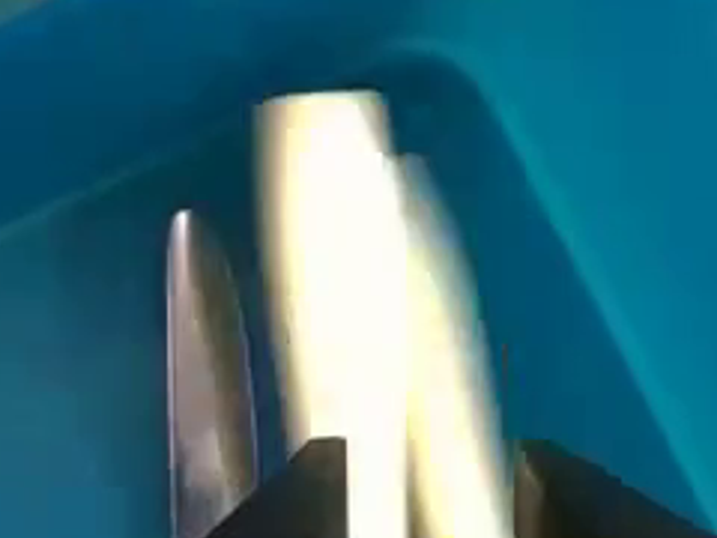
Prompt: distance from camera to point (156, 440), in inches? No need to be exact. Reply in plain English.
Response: From where the picture was taken, point (156, 440) is about 7 inches away.

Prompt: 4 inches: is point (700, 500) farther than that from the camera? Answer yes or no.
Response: Yes.

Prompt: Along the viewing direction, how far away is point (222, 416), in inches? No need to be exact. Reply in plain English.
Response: Point (222, 416) lies at roughly 7 inches from the camera.

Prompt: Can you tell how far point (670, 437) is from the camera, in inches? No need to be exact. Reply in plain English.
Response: Measured from the camera, point (670, 437) is 7 inches away.

